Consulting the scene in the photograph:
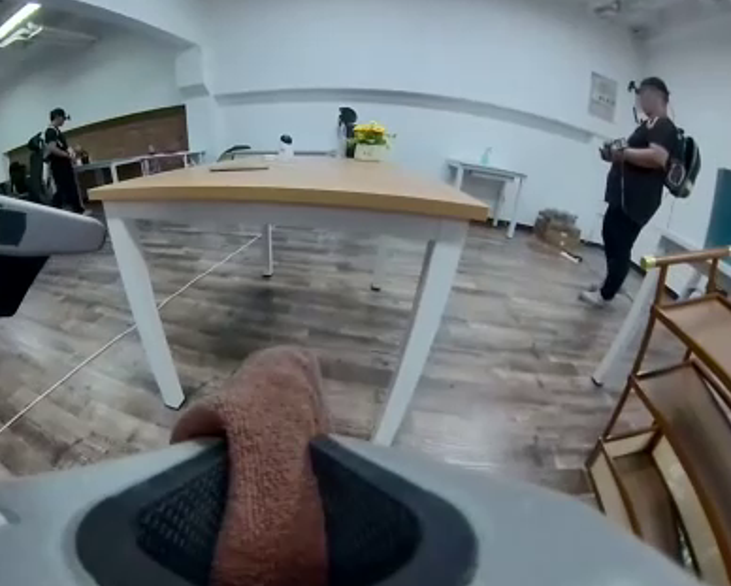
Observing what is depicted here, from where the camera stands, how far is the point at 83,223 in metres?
0.12

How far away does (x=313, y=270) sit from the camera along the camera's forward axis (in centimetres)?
193.2

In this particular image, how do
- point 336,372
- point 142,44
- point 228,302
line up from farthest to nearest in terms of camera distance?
1. point 142,44
2. point 228,302
3. point 336,372

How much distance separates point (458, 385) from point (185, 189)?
1.17 m

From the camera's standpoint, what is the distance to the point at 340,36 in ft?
8.67

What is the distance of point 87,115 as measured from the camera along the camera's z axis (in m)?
2.66

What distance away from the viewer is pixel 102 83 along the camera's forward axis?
2479mm

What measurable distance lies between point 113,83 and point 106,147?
3.460 ft

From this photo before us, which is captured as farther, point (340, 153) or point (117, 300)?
point (340, 153)

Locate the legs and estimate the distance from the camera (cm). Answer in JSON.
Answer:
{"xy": [426, 336], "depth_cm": 60.2}

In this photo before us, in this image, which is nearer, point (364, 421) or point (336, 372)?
point (364, 421)

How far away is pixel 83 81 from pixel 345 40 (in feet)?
13.41

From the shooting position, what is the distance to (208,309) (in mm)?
1322

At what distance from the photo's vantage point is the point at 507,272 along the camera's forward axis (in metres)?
2.38

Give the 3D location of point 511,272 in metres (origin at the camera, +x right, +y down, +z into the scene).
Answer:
(1.239, -0.172, 2.415)

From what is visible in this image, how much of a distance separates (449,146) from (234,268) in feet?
9.92

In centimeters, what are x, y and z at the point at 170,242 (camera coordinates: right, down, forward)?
(-169.2, -47.0, 208.6)

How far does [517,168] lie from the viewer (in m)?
3.52
